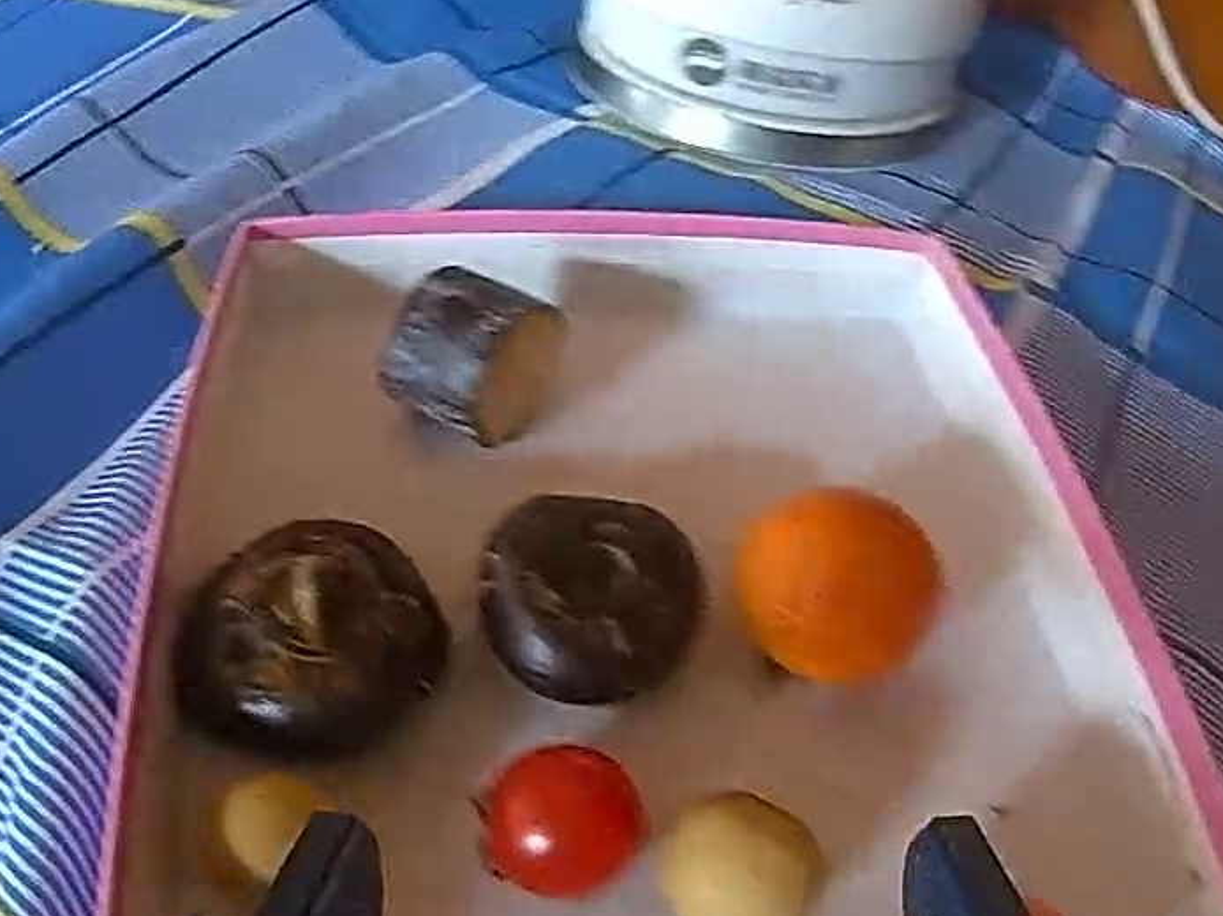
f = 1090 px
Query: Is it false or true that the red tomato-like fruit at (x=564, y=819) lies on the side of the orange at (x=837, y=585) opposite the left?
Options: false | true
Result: false
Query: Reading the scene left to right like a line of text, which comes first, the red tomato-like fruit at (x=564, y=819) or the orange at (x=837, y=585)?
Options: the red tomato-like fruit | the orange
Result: the red tomato-like fruit
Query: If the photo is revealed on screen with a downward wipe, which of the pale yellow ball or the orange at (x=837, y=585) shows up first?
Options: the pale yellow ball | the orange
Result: the orange
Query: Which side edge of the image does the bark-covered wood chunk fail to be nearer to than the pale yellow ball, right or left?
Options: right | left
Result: right
